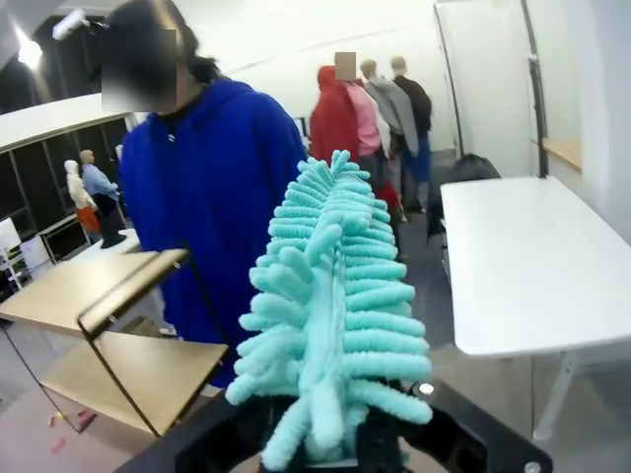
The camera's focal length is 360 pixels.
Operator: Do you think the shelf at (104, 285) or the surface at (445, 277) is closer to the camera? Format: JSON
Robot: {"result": "shelf at (104, 285)"}
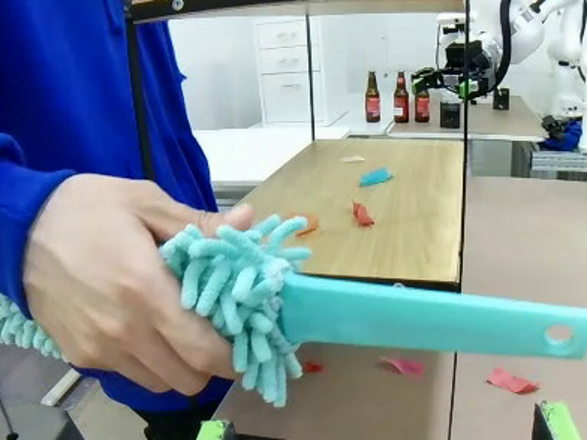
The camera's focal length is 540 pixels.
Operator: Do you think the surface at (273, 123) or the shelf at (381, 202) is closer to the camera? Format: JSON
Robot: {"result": "shelf at (381, 202)"}
